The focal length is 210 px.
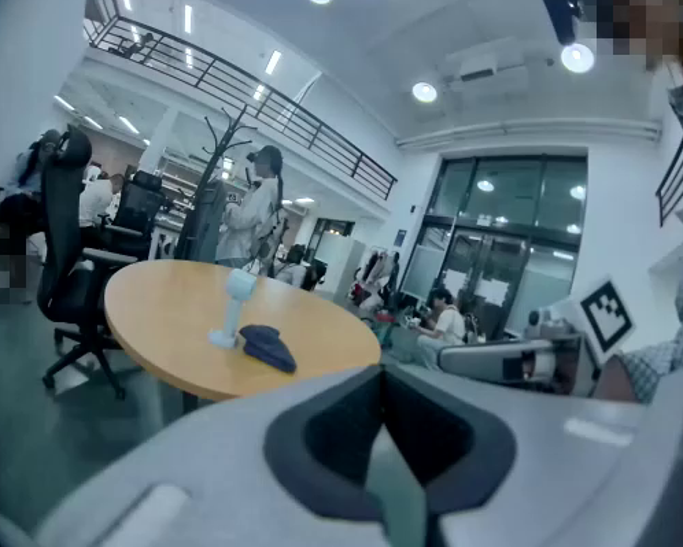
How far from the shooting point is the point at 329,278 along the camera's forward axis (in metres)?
5.158

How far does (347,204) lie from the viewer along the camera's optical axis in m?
4.696

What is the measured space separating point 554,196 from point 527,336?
425.1 cm

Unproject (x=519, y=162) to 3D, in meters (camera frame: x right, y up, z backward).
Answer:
(3.397, 2.190, -2.822)

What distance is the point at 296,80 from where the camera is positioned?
3602 millimetres

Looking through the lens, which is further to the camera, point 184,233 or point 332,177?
point 332,177

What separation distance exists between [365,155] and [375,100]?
1342 mm

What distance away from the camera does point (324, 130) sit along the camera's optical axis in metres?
3.693

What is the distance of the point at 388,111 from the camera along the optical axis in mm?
3976

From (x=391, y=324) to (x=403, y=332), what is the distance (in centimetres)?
19.8

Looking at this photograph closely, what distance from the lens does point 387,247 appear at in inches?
187.62

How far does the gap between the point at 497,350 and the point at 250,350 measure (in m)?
0.451

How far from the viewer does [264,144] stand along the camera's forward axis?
3187 mm

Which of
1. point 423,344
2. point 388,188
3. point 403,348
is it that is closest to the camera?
point 423,344

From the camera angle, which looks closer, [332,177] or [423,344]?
[423,344]

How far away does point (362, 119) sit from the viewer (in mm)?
4025

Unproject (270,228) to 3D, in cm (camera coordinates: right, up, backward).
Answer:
(-48.3, 30.3, -137.3)

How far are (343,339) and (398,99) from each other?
5125 mm

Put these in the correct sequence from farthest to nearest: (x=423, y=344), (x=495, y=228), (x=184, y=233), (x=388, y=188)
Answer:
(x=388, y=188) → (x=495, y=228) → (x=423, y=344) → (x=184, y=233)

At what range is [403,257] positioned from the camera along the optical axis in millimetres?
4470

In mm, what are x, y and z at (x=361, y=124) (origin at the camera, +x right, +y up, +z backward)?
(361, 3388, -4031)

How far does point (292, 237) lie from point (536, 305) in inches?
238.90

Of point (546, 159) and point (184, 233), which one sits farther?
point (546, 159)
